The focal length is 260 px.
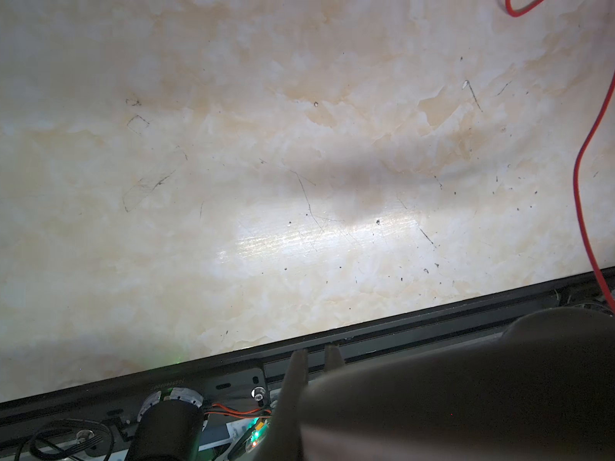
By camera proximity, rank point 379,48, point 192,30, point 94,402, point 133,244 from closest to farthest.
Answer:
point 192,30 < point 379,48 < point 133,244 < point 94,402

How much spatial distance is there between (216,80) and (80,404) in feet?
1.084

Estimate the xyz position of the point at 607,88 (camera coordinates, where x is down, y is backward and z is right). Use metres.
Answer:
(-0.140, -0.261, 0.319)

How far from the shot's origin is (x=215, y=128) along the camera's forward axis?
213 mm

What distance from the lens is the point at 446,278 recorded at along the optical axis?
1.024ft

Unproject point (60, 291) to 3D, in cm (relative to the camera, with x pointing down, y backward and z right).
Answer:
(5.1, -23.9, -22.2)

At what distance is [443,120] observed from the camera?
0.243 meters

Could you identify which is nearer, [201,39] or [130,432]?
[201,39]

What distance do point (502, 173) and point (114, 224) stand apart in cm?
38.6

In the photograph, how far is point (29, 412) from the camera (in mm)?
274

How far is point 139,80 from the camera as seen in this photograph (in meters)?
0.193

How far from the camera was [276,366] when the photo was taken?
311 millimetres

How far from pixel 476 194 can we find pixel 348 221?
146 millimetres

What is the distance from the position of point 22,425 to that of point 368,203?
40.9cm

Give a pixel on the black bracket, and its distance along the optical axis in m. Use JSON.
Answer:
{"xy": [243, 378], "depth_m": 0.295}

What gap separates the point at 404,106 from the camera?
23.2cm

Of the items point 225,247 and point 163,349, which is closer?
point 225,247

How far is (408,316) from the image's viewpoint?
323 mm
